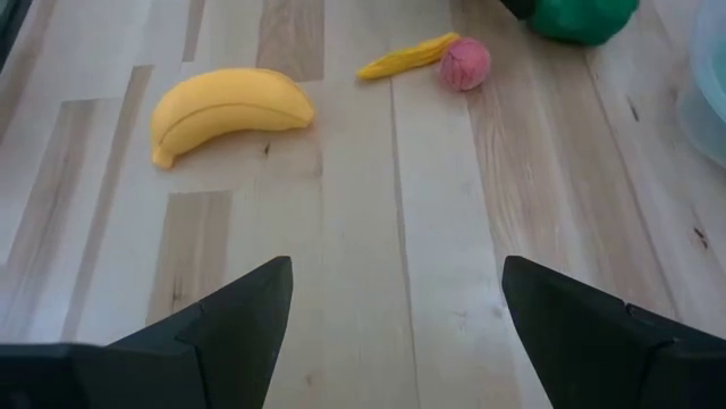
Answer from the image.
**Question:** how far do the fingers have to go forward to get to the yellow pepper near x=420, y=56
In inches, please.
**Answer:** approx. 5.9 inches

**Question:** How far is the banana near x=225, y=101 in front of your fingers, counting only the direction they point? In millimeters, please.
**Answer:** approx. 110 millimeters

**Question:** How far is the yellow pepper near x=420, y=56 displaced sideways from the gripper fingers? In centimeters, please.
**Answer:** right 2.4 centimeters

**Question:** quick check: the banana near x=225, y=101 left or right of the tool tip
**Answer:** left

